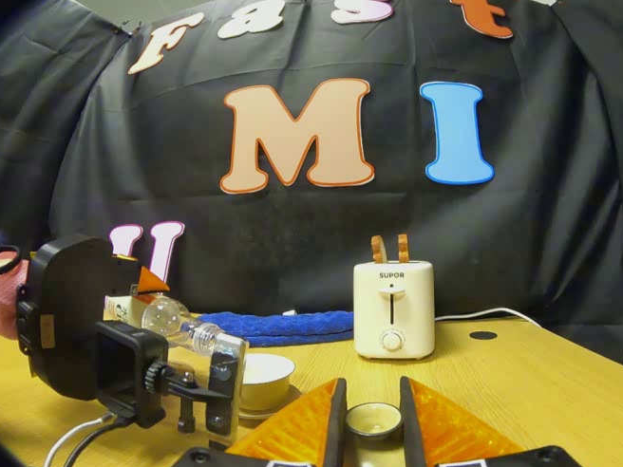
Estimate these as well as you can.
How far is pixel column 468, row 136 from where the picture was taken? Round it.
roughly 0.63 meters
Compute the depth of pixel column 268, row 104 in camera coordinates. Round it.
roughly 0.76 meters
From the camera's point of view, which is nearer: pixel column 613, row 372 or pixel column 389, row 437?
pixel column 389, row 437
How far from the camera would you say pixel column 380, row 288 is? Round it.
roughly 0.44 meters
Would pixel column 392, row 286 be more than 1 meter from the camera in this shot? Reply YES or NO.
NO
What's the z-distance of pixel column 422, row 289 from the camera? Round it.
roughly 0.42 meters
